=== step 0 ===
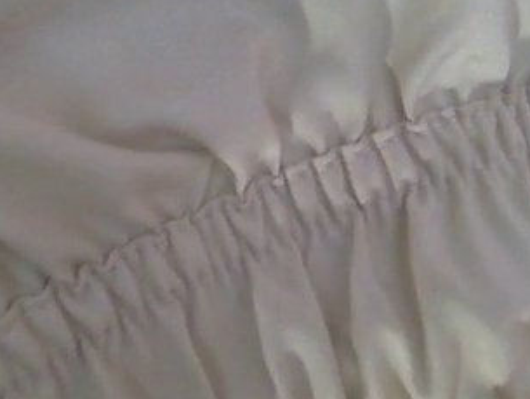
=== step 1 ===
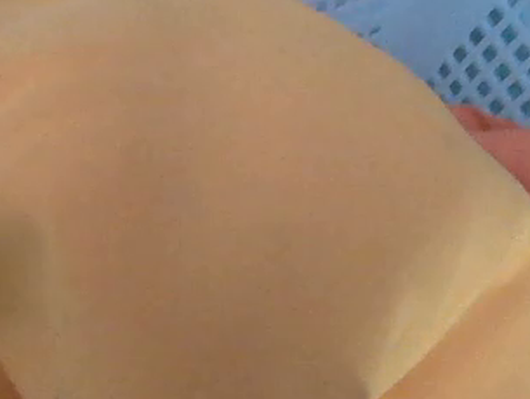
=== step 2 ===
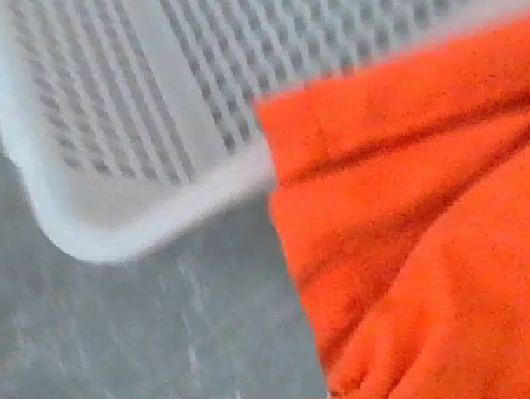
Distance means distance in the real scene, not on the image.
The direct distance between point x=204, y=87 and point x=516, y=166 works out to 0.203 m.
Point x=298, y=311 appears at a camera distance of 0.311 m.
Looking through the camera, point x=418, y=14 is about 0.310 m away.
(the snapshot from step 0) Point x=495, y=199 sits 0.093 m from the camera.
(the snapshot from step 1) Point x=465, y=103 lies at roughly 0.341 m from the camera.
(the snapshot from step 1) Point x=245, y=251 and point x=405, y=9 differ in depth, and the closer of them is point x=245, y=251.
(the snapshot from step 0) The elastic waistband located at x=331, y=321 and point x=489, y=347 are 0.021 m apart.
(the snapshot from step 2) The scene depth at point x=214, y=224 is 0.338 m.
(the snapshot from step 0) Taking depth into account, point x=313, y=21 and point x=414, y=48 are 0.014 m apart.
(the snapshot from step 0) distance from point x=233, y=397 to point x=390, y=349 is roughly 0.021 m
